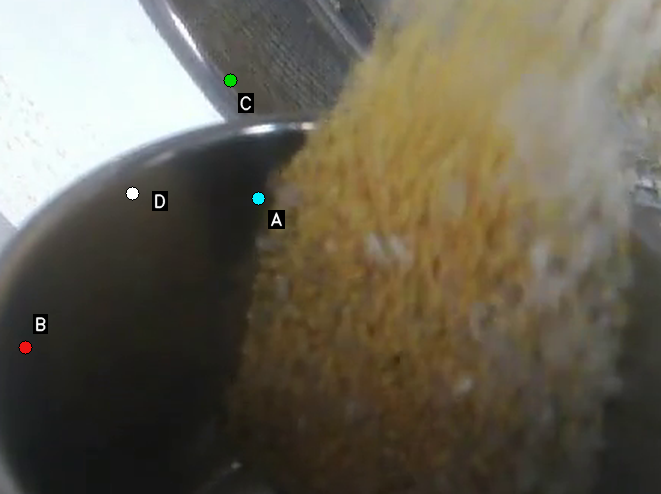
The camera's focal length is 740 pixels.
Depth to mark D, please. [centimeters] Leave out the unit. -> 10.0
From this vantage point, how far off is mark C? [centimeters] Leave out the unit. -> 16.8
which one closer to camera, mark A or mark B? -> mark B
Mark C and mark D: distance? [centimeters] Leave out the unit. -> 7.5
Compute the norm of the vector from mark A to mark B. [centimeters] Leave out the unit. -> 4.0
